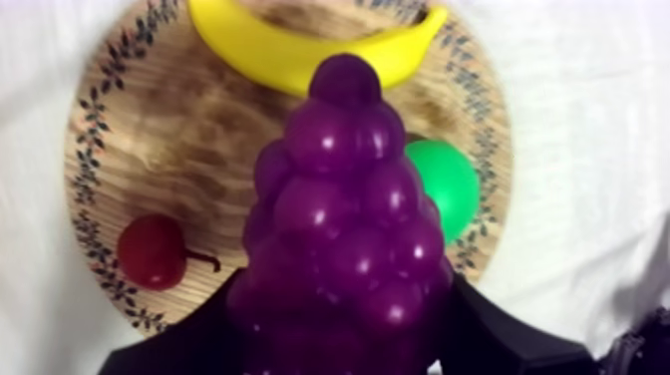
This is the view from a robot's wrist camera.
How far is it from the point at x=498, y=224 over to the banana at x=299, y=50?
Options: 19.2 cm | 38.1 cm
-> 19.2 cm
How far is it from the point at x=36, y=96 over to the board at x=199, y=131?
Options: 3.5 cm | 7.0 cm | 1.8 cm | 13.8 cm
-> 13.8 cm
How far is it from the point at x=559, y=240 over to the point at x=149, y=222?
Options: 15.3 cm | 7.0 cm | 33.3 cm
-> 33.3 cm
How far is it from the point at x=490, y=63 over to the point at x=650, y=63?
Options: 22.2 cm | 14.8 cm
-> 22.2 cm
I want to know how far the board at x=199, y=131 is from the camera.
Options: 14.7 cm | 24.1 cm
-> 24.1 cm
